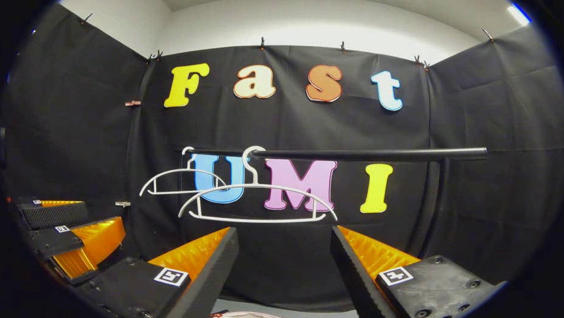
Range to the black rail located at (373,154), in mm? 256 millimetres.
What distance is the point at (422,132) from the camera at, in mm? 937 millimetres.
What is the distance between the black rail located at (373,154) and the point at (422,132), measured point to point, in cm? 99.8 centimetres.
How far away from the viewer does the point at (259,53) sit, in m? 1.016 metres.
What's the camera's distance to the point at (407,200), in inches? 36.5 inches.
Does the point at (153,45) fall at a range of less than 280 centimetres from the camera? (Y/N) Y.
